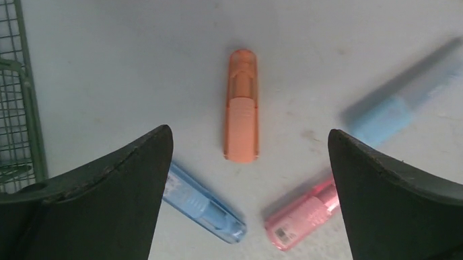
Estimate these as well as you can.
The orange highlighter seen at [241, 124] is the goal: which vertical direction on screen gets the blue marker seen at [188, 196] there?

Up

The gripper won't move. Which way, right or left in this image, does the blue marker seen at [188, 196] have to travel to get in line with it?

Right

